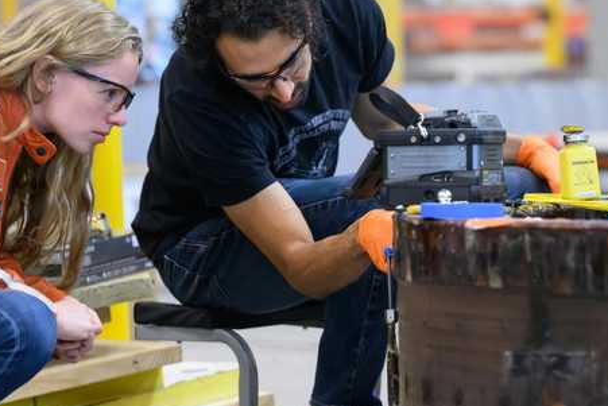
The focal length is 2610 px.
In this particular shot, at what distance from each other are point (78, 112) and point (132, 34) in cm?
24

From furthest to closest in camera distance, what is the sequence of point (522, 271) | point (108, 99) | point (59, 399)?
1. point (59, 399)
2. point (108, 99)
3. point (522, 271)

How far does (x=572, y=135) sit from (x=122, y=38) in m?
0.86

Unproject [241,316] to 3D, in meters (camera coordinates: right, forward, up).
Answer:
(-0.13, 5.58, -0.24)

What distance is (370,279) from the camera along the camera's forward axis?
544 centimetres

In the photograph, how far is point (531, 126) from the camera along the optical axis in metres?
18.3

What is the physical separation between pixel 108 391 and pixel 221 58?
4.55 ft

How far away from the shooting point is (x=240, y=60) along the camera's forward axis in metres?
5.01

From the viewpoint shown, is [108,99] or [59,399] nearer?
[108,99]

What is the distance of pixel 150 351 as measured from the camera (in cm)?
602

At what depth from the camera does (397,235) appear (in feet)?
13.8

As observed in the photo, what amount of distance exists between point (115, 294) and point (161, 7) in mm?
17165

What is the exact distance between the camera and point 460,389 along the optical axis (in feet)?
13.3

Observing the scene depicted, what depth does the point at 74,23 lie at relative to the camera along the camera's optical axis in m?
4.82

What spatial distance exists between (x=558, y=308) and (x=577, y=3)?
4759 cm

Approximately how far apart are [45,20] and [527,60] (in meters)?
41.9

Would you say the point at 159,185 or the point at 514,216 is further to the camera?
the point at 159,185

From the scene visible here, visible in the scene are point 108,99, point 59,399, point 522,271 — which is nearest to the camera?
point 522,271

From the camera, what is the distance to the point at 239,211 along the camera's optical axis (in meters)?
5.23

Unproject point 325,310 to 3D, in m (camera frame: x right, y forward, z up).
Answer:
(0.05, 5.56, -0.23)

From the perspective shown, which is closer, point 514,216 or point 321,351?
point 514,216

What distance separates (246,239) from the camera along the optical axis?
545 centimetres

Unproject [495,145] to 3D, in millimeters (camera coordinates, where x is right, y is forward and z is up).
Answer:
(347, 4721, 105)
